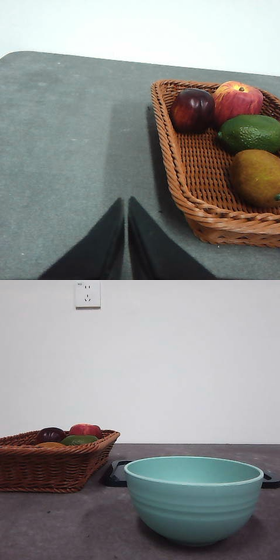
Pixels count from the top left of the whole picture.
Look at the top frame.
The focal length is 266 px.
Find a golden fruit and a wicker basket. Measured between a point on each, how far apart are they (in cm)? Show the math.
Golden fruit: pixel (262, 177), depth ≈ 25.5 cm
Wicker basket: pixel (169, 152), depth ≈ 26.4 cm
Gap in the image plane ≈ 9.0 cm
Depth gap = 26.4 - 25.5 = 0.9 cm
Straight-line distance = √(gap in the image plane² + depth gap²) = √(9.0² + 0.9²) = 9.0 cm
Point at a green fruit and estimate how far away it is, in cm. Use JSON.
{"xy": [251, 134], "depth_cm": 32.7}
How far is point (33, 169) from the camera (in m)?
0.31
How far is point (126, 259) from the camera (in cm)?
22.5
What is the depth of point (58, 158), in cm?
33.1
